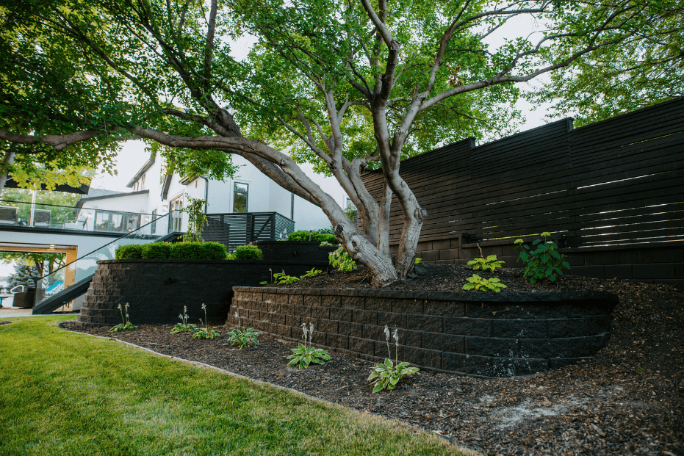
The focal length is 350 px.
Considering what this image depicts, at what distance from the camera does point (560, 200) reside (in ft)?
18.3

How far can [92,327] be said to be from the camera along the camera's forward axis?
8148 mm

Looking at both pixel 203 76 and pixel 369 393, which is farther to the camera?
pixel 203 76

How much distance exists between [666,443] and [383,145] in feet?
14.2

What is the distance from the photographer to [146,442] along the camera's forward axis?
2414mm

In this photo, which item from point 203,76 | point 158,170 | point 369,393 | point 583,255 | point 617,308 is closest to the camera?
point 369,393

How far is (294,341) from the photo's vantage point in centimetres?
568

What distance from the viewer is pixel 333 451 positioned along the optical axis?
7.60 ft

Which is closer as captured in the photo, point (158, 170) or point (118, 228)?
point (118, 228)

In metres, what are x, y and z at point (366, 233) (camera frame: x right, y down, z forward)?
(0.47, 0.11, 6.62)

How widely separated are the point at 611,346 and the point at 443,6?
21.9ft

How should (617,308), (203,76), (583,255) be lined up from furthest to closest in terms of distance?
1. (203,76)
2. (583,255)
3. (617,308)

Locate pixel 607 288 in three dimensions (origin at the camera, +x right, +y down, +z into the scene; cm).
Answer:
(346, 79, 459)

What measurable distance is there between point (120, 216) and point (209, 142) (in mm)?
13110

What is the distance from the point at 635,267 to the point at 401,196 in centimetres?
329

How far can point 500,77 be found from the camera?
6.37m

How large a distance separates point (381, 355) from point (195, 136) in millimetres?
5369

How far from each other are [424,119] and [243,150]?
17.3 ft

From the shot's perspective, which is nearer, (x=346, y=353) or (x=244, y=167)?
(x=346, y=353)

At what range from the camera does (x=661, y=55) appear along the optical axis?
8.72 m

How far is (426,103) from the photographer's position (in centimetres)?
630

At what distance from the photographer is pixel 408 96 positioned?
8336 millimetres

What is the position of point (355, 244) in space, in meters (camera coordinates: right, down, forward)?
(0.21, 0.25, 5.54)
